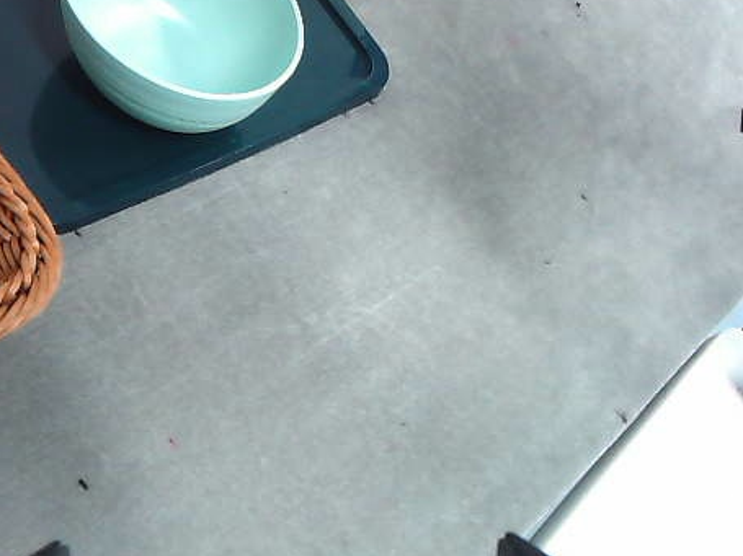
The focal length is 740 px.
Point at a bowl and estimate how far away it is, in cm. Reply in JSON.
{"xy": [188, 61], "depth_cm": 41.6}
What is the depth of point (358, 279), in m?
0.410
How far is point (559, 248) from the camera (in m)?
0.483
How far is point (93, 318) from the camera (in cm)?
34.2
